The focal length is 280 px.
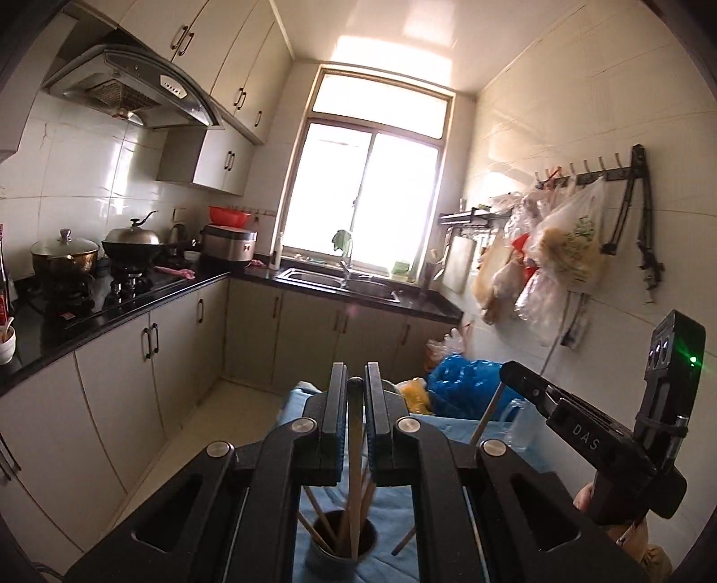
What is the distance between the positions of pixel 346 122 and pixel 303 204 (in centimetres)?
77.9

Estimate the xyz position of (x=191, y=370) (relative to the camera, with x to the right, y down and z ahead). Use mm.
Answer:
(-862, 366, 1222)

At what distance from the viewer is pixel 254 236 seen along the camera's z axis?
1.602m

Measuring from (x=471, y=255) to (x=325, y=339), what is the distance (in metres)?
1.026

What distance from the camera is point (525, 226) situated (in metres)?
0.842

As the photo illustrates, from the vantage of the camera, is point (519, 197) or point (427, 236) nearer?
point (519, 197)

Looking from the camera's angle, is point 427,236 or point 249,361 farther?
point 427,236

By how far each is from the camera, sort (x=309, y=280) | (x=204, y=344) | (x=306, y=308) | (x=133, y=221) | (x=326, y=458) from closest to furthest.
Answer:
(x=326, y=458) < (x=133, y=221) < (x=204, y=344) < (x=306, y=308) < (x=309, y=280)

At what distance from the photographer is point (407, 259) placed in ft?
7.083

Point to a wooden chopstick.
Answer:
[355,467]

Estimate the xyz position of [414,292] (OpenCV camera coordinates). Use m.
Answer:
(0.444, -0.057, 2.077)

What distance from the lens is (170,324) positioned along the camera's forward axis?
972mm

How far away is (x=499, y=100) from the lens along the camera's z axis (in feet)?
4.288

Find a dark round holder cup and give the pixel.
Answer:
[343,545]

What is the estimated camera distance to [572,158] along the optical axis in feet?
2.316

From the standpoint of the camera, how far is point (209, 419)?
4.259ft

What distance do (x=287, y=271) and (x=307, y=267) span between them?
251 mm

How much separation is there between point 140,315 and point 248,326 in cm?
87.5

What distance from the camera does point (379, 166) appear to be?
6.549 ft
